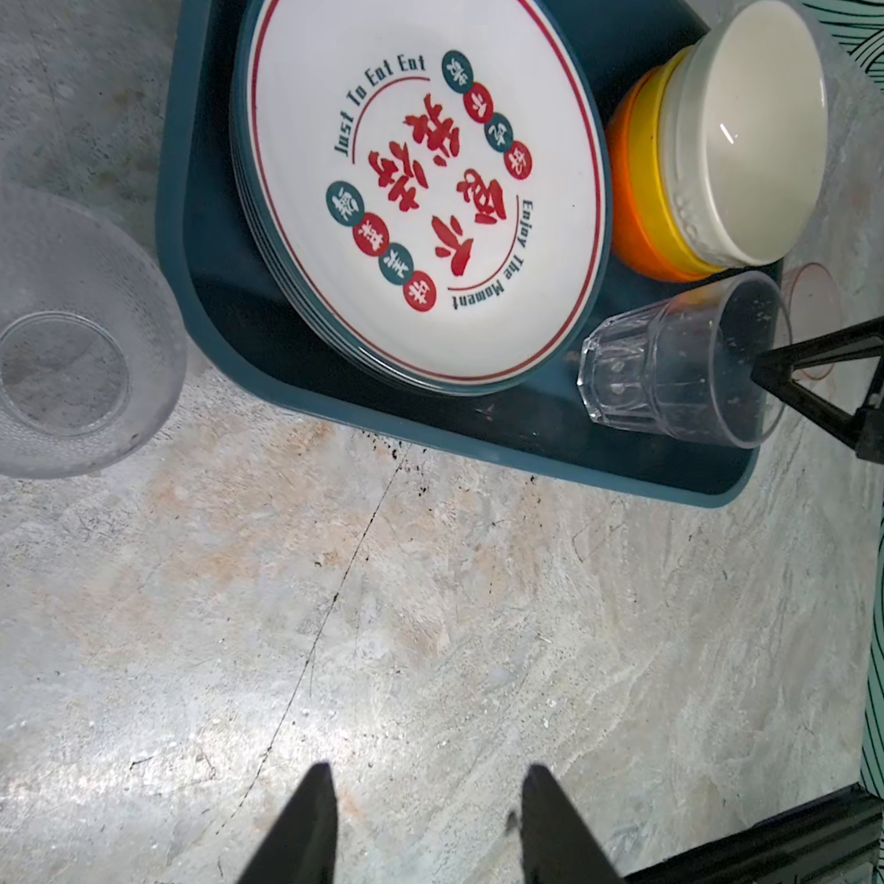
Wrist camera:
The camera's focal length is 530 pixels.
Where along the depth axis is the dark teal rectangular plastic bin located at (524,427), counting from the camera?
12.9 inches
You're trying to reach the dark teal rectangular plastic bin located at (524,427). Move left or right?
right
